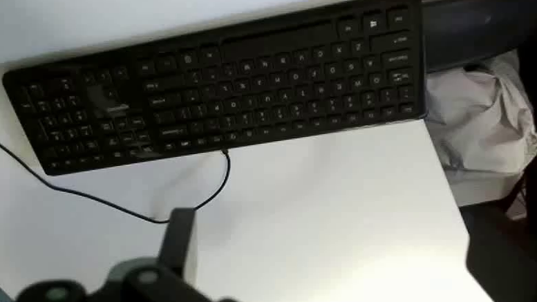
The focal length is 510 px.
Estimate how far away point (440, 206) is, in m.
0.63
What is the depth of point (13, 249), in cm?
74.9
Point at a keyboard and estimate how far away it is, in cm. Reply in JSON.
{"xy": [312, 72], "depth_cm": 51.7}
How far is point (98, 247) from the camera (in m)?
0.73
